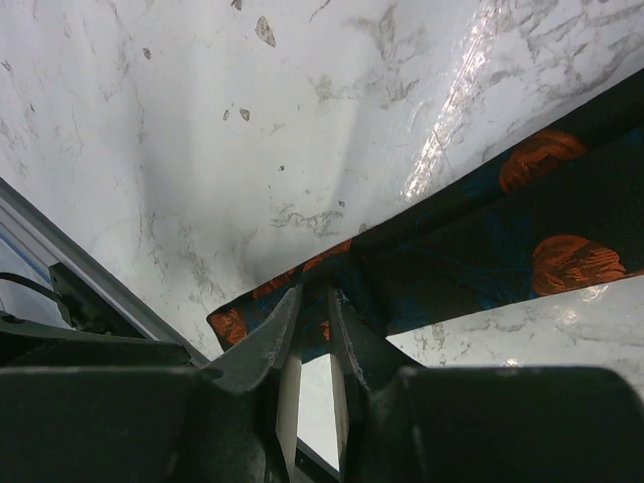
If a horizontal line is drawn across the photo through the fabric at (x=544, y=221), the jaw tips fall below it.
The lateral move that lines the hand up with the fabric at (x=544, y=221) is 6.2 cm to the right.
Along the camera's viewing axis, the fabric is 10.4 cm out.
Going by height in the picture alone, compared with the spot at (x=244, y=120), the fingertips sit lower.
